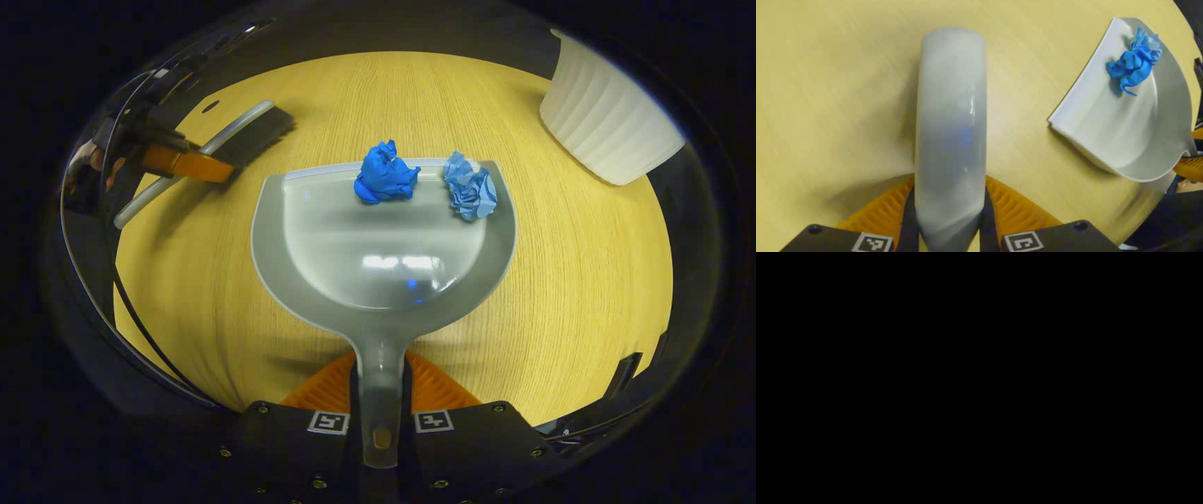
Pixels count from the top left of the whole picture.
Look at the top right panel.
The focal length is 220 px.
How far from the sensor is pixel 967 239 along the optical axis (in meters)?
0.112

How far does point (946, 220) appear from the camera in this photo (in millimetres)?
107

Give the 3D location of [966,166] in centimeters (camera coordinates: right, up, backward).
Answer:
(-0.6, -2.3, -10.7)

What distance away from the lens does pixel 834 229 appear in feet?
0.222

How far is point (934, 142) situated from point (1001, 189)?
0.057 m

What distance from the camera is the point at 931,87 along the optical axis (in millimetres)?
104

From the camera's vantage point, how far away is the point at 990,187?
12.9 cm

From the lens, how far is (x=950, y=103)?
0.104m

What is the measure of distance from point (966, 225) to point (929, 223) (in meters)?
0.020

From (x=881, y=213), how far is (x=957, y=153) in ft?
0.180

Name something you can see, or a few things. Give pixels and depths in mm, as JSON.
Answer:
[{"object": "grey plastic hand broom", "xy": [949, 123], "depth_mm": 104}]

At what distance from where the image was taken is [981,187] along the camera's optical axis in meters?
0.112

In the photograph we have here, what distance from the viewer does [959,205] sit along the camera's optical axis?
0.107 metres

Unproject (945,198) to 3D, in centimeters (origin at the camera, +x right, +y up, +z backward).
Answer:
(-1.6, -4.4, -10.6)

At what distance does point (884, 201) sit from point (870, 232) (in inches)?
1.16
